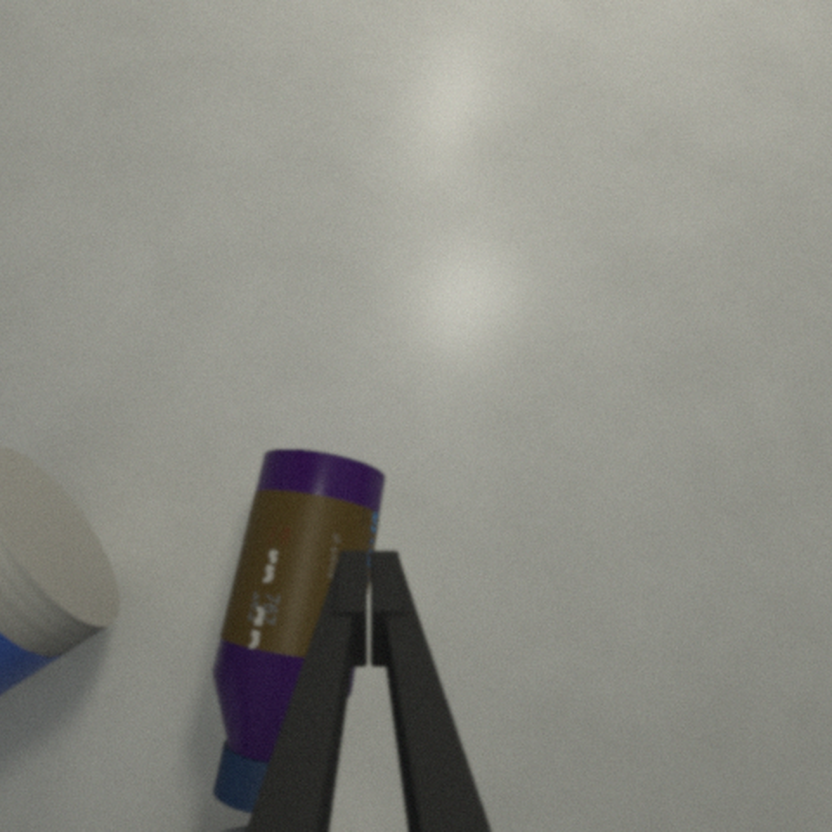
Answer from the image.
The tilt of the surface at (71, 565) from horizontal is 90°.
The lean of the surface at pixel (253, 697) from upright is 59°.
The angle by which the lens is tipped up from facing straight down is 21°.
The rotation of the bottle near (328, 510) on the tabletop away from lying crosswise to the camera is 82°.
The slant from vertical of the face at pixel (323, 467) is 89°.
